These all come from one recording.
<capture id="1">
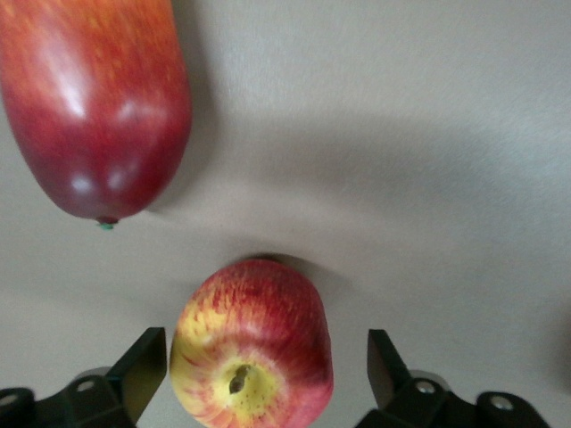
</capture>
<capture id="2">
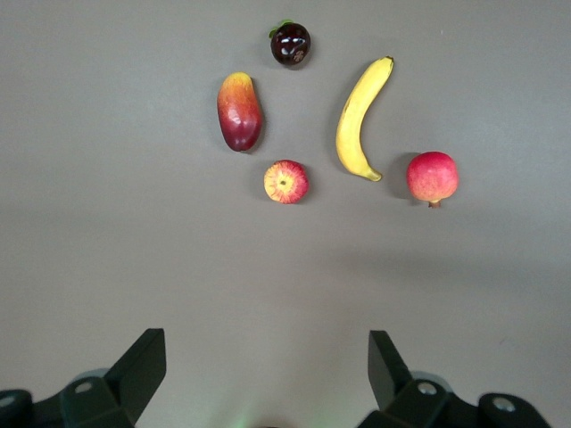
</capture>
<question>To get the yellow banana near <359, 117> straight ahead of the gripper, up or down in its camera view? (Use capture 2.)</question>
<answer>Up.</answer>
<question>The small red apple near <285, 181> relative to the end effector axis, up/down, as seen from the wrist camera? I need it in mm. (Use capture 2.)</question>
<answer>Up: 86 millimetres.</answer>
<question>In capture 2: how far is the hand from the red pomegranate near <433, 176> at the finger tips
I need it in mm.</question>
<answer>~427 millimetres.</answer>
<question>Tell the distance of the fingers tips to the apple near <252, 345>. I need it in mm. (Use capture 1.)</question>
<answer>~39 millimetres.</answer>
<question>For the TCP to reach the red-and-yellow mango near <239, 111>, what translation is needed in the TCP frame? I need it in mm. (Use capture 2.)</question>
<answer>Left: 65 millimetres, then up: 193 millimetres, then forward: 382 millimetres.</answer>
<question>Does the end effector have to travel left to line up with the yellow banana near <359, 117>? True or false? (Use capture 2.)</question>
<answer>False.</answer>
